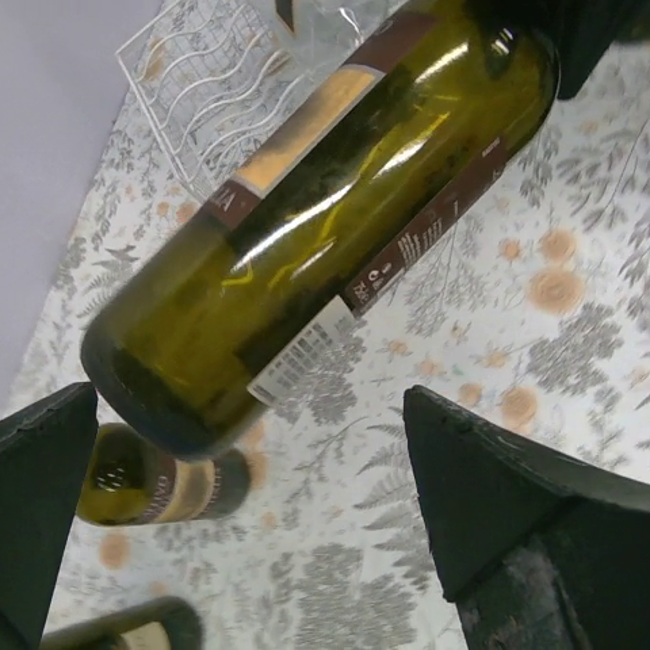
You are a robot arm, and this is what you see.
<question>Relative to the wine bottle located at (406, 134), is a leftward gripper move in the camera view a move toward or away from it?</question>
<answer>Away from</answer>
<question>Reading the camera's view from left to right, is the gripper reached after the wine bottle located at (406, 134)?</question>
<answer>No</answer>
